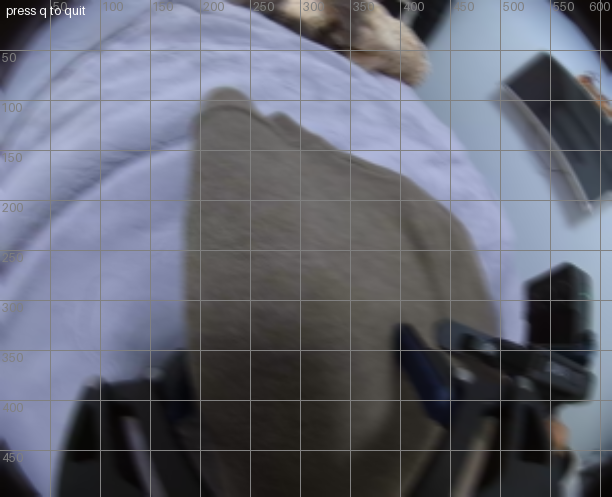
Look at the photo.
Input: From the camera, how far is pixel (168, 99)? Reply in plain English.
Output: 116 millimetres, roughly.
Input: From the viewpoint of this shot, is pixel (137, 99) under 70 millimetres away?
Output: No
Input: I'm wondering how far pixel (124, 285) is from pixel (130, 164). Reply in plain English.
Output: I get 73 millimetres.
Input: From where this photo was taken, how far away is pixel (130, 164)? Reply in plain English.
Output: I'd say 101 millimetres.
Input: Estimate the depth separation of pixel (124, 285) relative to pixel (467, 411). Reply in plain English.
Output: Roughly 36 millimetres farther from the camera.
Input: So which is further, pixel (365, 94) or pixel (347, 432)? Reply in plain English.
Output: Pixel (365, 94) is the more distant one.
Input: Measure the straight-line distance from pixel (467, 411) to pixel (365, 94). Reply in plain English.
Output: ~301 millimetres
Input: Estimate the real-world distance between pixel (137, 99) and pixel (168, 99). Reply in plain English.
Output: It comes to 26 millimetres.
